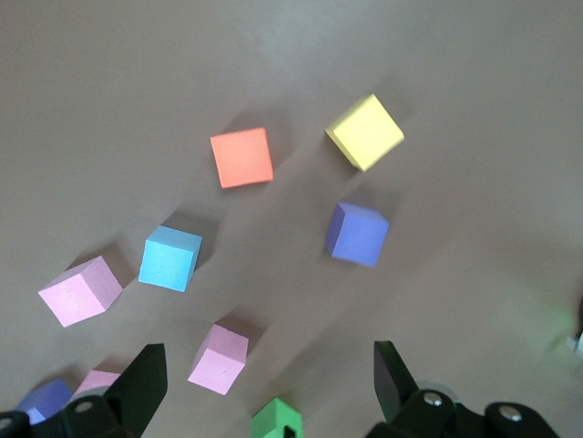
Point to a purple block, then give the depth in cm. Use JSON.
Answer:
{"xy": [357, 234], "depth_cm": 44.6}

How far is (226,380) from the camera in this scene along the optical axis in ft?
1.631

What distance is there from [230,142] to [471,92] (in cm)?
32.1

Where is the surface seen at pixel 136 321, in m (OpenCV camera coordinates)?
(-0.240, 0.154, 0.535)

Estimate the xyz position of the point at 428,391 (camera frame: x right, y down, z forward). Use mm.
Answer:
(42, 53, 109)

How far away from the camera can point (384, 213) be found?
1.655 ft

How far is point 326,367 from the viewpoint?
1.893ft

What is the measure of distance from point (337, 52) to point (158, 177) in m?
0.283

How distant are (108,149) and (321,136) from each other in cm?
28.0

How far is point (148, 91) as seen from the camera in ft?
1.448

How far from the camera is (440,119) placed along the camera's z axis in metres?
0.468

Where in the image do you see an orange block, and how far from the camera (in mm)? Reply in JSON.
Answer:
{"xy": [243, 158], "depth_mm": 413}

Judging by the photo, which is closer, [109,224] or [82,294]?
[82,294]

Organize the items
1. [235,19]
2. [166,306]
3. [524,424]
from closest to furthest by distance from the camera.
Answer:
[524,424] → [235,19] → [166,306]

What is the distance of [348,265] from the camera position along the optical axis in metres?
0.526

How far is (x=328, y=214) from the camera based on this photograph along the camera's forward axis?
50.1 cm

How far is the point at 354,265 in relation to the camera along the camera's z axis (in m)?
0.526

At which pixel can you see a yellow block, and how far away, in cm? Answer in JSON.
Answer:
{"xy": [364, 132], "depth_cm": 40.9}

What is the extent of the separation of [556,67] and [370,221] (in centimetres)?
31.6

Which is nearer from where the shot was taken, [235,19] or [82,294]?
[235,19]
